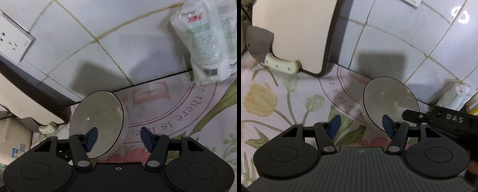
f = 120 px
What distance separates the refill pouch at (210, 41) from point (41, 127)?
A: 20 inches B: 5 inches C: 40 inches D: 10 inches
Answer:
A
how far away is the white tiled wall at (104, 17) from the camera in this shot
A: 9 inches B: 5 inches C: 16 inches D: 3 inches
Answer:
B
Need to know the nearer one: point (72, 46) or the refill pouch at (210, 41).
A: the refill pouch at (210, 41) B: point (72, 46)
Answer:
A
How far is point (111, 151) from me, looking through this camera?
A: 6 inches B: 3 inches C: 11 inches
Answer:
A
Is point (174, 89) nearer the camera than point (41, 127), or is it the reverse?
A: point (174, 89) B: point (41, 127)
Answer:
A
Point (187, 109): less than 14 inches from camera?
A: Yes B: No
Answer:
A
Find the distance between point (81, 147) and the camera. Roughly is fine.
Answer:
3 inches
How distant is point (81, 147) from the white tiled wall at (104, 17)?
A: 3 inches B: 6 inches C: 4 inches D: 2 inches
Answer:
B
